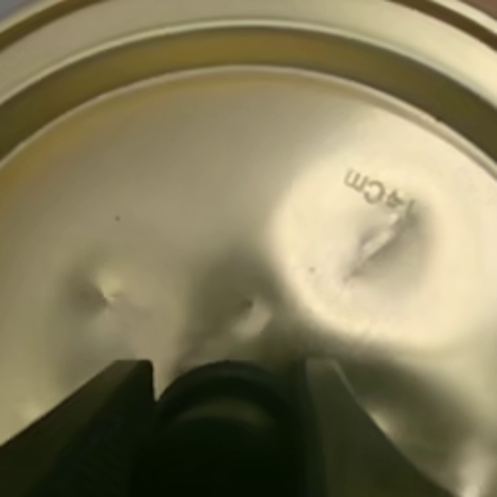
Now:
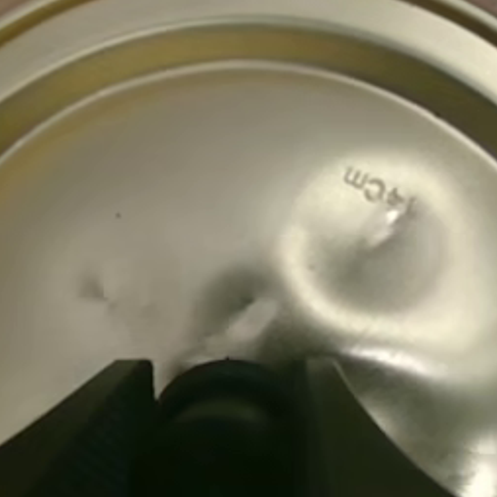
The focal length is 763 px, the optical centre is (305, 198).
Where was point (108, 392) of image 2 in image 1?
on the gripper
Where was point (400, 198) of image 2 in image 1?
moved
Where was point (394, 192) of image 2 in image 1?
moved
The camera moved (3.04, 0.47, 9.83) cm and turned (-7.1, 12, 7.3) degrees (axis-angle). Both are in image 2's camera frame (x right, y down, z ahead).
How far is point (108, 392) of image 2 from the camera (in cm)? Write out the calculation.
In image 1: it moves with the camera, so can't triangulate
Depth by eye ≈ 10.9 cm
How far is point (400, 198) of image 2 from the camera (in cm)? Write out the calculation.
In image 1: it moved, so can't triangulate
Depth by eye ≈ 13.8 cm
